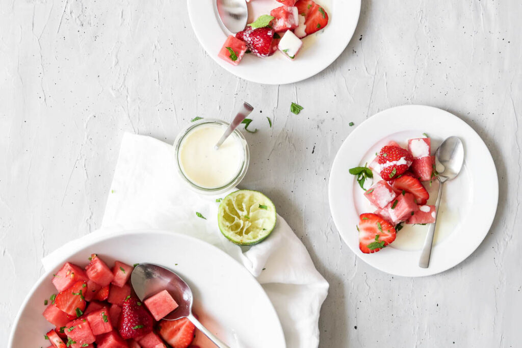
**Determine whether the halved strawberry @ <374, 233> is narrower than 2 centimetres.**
No

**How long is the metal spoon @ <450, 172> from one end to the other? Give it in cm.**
14.5 centimetres

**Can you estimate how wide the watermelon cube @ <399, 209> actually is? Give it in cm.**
2.5 centimetres

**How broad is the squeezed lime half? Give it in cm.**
5.9 centimetres

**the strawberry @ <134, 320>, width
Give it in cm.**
3.4 centimetres

